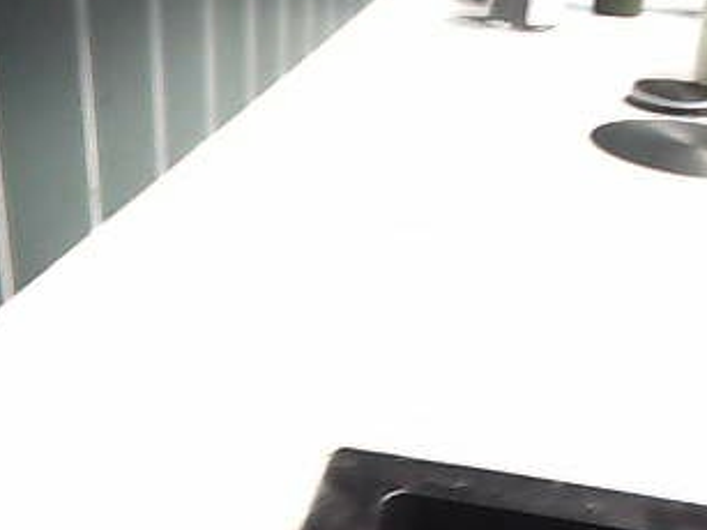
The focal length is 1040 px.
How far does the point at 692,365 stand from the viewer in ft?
1.638

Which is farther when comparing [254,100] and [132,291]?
[254,100]

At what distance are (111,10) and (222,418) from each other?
7.00 inches

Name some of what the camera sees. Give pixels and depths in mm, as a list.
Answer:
- counter (381, 250): 617 mm

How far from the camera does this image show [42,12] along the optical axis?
1.279 ft

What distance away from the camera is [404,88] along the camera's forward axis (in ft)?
3.226

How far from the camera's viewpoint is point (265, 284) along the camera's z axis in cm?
56.3

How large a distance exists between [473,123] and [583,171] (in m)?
0.139

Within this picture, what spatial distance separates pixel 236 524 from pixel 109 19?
0.714ft

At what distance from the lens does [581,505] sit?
1.239 feet

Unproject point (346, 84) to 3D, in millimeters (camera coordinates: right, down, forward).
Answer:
(-6, -170, 986)

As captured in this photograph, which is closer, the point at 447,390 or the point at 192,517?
the point at 192,517

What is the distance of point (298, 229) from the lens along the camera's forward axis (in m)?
0.642

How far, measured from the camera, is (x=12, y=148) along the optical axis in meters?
0.379

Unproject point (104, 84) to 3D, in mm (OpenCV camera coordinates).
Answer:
(-106, -77, 450)

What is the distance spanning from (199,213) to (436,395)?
0.199 metres

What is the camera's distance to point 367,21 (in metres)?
1.047
